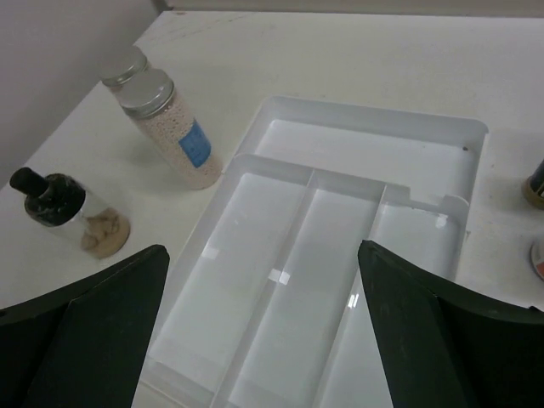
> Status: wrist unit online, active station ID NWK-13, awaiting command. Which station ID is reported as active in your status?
Station NWK-13
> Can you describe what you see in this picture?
An empty white divided tray sits on a pale surface between dark gripper fingers, with several jars and bottles around it.
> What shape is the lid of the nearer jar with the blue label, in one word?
Round
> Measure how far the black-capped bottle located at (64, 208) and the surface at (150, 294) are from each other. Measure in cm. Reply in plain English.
Measured in 3D, the distance from the black-capped bottle located at (64, 208) to the surface at (150, 294) is 28.7 centimetres.
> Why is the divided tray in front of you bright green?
The divided tray is white, not bright green.
